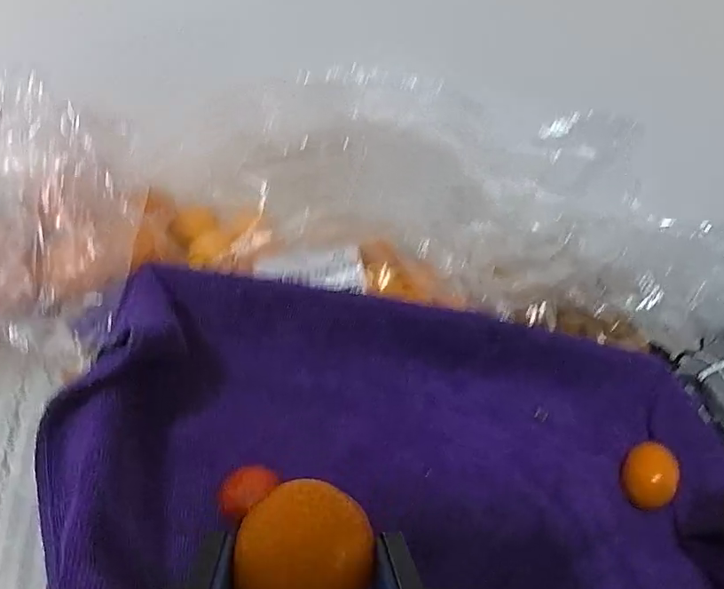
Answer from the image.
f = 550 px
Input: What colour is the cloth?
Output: The cloth is purple.
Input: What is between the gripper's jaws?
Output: A round orange fruit is between the gripper's jaws.
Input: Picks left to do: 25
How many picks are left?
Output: 25 picks
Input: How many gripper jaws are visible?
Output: Two gripper jaws are visible.
Input: Give me the depth of the small smooth orange fruit at <302, 557>.
Output: 0.095m
Input: Say which is more distant from the camera: the purple cloth at <400, 407> or point <380, 35>.
Output: Point <380, 35>
